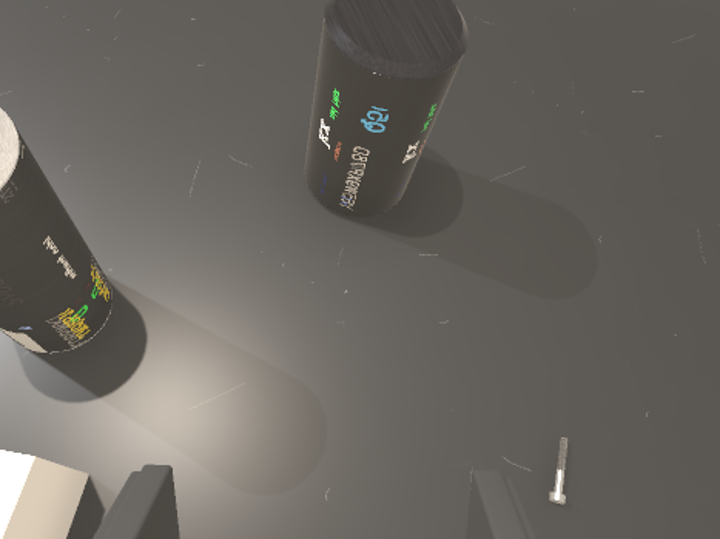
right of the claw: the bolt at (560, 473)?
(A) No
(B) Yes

B

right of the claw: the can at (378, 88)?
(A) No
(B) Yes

B

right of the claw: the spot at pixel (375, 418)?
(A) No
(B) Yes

B

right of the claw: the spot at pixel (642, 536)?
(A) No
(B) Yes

B

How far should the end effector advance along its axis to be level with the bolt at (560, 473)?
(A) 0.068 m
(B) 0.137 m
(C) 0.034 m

B

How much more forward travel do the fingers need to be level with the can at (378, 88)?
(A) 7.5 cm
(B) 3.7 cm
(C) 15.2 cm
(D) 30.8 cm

C

